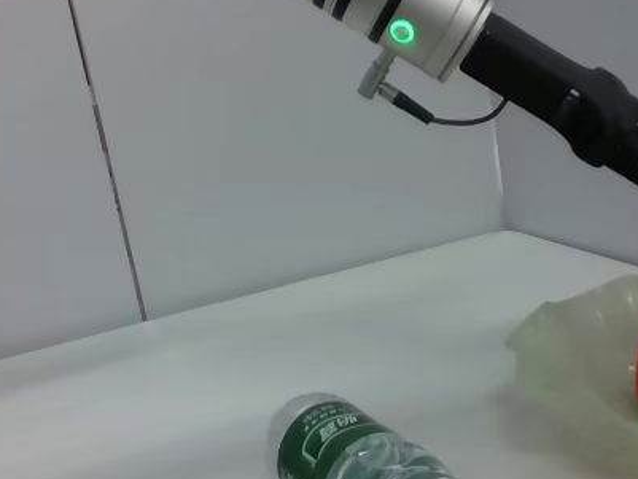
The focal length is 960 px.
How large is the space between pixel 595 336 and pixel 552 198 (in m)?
0.370

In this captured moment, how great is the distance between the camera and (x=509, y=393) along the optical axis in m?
0.645

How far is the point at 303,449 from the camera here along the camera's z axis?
493mm

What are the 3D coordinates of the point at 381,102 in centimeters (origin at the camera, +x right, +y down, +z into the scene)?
(6.4, -14.1, 99.3)

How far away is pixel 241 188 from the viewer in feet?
3.168

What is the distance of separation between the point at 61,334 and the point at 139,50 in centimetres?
28.0

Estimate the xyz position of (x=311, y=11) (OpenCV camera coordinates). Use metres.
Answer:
(-0.008, -0.223, 0.951)

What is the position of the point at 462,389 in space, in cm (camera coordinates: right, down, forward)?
(9.9, 10.4, 66.3)

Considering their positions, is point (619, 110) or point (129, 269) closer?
point (619, 110)

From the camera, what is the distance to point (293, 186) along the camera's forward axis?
0.982 metres

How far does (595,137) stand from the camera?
1.624 feet

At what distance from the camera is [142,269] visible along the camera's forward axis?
3.111 feet

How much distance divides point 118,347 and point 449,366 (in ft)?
1.073

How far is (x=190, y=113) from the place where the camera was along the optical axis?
36.78 inches

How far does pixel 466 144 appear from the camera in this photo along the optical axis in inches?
40.63

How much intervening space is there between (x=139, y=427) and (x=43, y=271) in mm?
278

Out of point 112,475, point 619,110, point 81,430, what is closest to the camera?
point 619,110

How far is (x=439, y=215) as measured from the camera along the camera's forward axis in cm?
103.9

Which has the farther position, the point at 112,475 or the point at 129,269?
the point at 129,269

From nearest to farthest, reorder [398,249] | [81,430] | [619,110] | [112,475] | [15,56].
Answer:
[619,110] → [112,475] → [81,430] → [15,56] → [398,249]

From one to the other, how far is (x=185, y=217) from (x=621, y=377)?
0.487 m

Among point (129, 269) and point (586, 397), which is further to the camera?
point (129, 269)

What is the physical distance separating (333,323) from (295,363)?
9.1cm
